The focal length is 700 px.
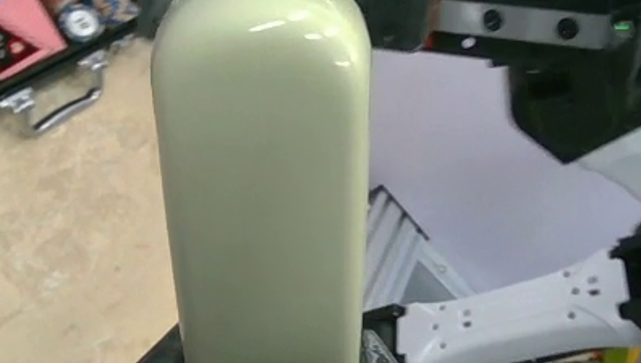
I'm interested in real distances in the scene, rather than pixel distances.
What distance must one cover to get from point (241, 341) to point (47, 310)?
1.698ft

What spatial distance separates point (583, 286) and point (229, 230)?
1.545ft

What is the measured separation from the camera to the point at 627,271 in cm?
49.0

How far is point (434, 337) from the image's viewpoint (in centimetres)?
58.0

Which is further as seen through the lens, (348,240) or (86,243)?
(86,243)

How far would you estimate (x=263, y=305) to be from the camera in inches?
3.88

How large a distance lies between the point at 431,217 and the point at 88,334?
0.485 meters

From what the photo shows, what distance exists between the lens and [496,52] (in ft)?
0.663

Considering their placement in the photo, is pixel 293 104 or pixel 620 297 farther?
pixel 620 297

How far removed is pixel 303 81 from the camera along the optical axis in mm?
83

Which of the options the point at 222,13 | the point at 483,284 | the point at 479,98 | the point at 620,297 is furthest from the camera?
the point at 483,284

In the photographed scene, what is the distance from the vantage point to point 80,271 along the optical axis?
59.9cm

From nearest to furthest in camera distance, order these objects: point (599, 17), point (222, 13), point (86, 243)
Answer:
point (222, 13) → point (599, 17) → point (86, 243)

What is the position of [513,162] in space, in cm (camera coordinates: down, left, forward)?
(-2.1, -22.6, 81.5)

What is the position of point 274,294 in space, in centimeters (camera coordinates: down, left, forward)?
(1.6, 0.7, 9.8)

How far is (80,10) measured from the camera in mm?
689

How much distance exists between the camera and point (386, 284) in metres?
0.844

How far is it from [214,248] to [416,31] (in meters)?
0.119

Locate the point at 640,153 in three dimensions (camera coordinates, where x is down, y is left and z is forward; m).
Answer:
(-0.014, -0.161, 0.351)

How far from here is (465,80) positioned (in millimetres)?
776

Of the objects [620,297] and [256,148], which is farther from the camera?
[620,297]

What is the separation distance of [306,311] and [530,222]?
2.618 ft
